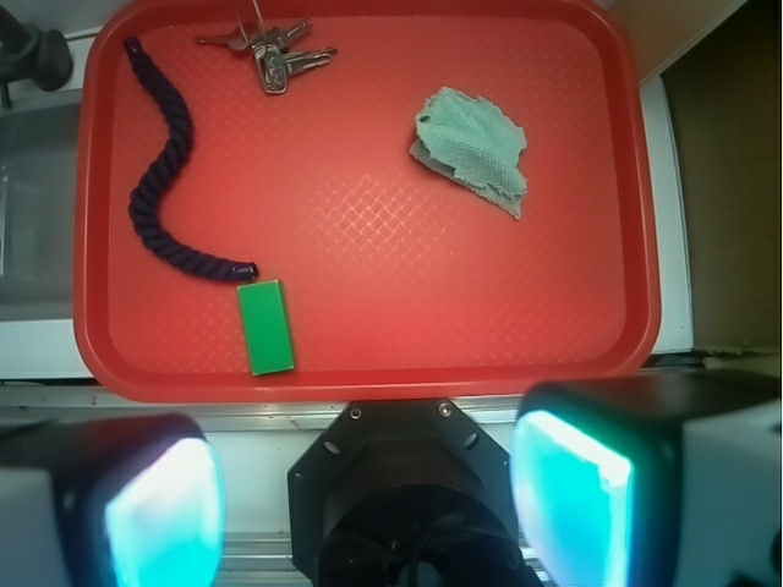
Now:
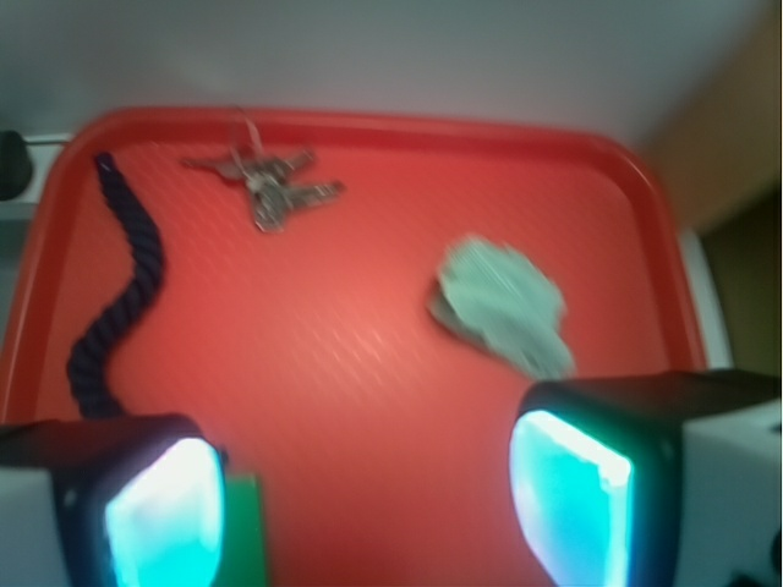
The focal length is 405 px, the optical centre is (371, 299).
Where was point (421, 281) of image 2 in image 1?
[404, 129]
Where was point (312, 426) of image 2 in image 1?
[319, 245]
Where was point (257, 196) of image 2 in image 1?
[263, 65]
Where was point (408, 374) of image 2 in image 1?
[393, 205]
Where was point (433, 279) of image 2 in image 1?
[413, 126]
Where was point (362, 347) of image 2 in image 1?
[356, 185]
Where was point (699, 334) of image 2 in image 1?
[648, 167]
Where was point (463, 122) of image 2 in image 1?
out of view
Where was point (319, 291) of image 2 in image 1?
[319, 141]
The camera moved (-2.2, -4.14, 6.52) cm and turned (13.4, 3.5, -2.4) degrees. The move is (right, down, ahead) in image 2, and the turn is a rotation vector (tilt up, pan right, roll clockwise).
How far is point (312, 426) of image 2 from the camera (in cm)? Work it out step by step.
Match in image 1: (319, 245)
Lens distortion: small
With the camera's turn undone = (319, 245) rotated by (-13.4, -3.5, 2.4) degrees = (294, 337)
Disparity in y = 337 − 426 = -89 px
Pixels from centre = 337 − 299 = 38 px
Depth = (focal length × move down − pixels from centre × move ahead) / disparity = (405 × (-4.14) − 38 × 6.52) / (-89) = (-1676.7 − 247.76) / (-89) = -1924.46 / (-89) = 21.6 cm
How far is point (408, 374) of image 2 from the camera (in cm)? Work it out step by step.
Match in image 1: (393, 205)
Lens distortion: small
With the camera's turn undone = (393, 205) rotated by (-13.4, -3.5, 2.4) degrees = (370, 302)
Disparity in y = 302 − 374 = -72 px
Pixels from centre = 302 − 299 = 3 px
Depth = (focal length × move down − pixels from centre × move ahead) / disparity = (405 × (-4.14) − 3 × 6.52) / (-72) = (-1676.7 − 19.56) / (-72) = -1696.26 / (-72) = 23.6 cm
